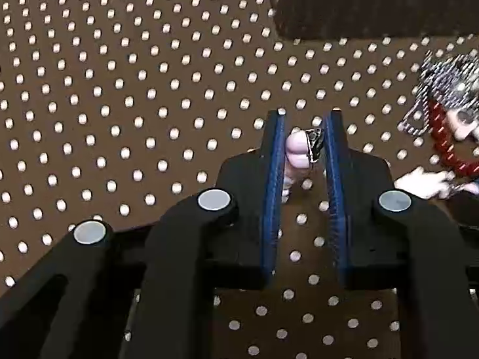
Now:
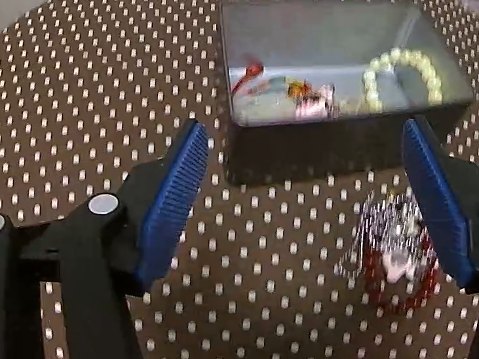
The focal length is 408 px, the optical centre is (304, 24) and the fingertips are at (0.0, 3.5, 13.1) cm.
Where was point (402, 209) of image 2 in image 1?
[464, 67]
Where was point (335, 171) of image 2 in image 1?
[390, 33]
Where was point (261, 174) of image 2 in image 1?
[316, 23]
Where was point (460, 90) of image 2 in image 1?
out of view
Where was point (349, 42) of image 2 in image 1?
out of view
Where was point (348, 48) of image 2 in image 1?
out of view
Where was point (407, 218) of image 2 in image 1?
[470, 75]
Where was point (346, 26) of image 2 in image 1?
out of view
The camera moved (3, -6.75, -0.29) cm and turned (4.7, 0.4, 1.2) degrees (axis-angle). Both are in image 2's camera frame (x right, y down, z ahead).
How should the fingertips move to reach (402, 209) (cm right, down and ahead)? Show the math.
Same point in image 1: (464, 67)
Lens distortion: too large to triangulate
Depth by eye ≈ 21.5 cm
Right of the camera ≈ 5.7 cm
Down from the camera ≈ 10.8 cm
Offset = (right, down, depth) − fingertips = (5.7, 10.8, 21.5) − (0.0, 3.5, 13.1) = (5.7, 7.3, 8.4) cm
If I closed now, would that point be between the fingertips? no
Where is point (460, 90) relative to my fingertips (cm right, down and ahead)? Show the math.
Same point in image 1: out of view, so can't triangulate
Depth by eye ≈ 23.1 cm
Right of the camera ≈ 9.4 cm
Down from the camera ≈ 4.0 cm
Offset = (right, down, depth) − fingertips = (9.4, 4.0, 23.1) − (0.0, 3.5, 13.1) = (9.4, 0.5, 10.0) cm
If I closed now, would that point be between the fingertips? no
